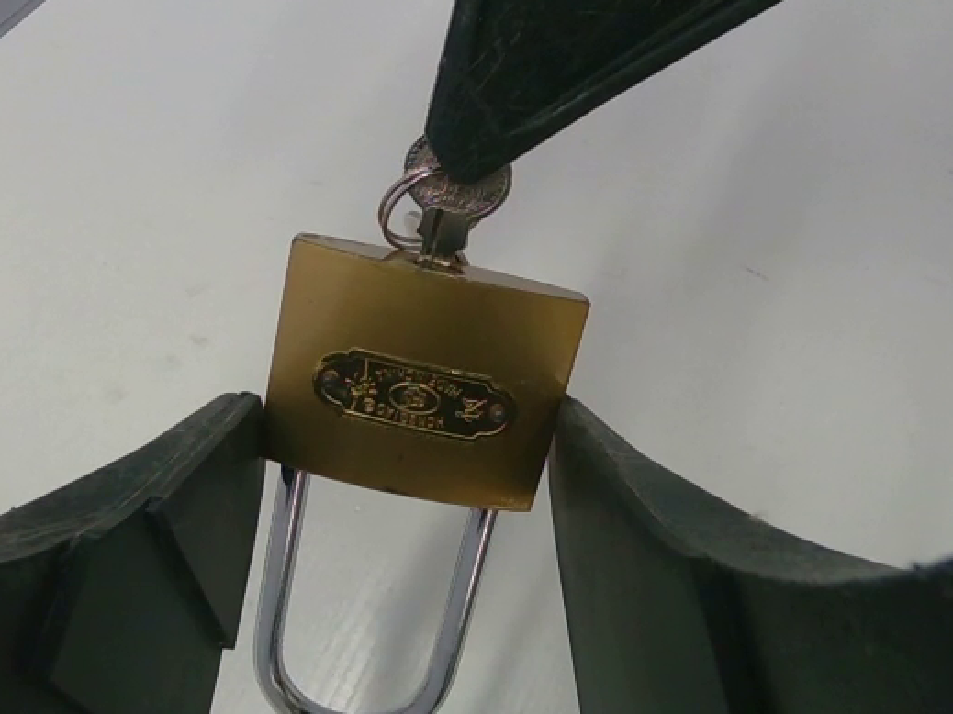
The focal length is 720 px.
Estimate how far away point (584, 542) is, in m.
0.115
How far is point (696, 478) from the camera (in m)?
0.318
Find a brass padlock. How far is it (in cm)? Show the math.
Pixel: (417, 377)
Edges: (276, 343), (557, 409)
Span in the image = sqrt((557 - 276)^2 + (409 - 343)^2) = 289 px
Real span ≈ 5.3 cm
Depth = focal length * real span / span in the image = 720 * 5.3 / 289 = 13.2 cm
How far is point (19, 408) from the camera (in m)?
0.345
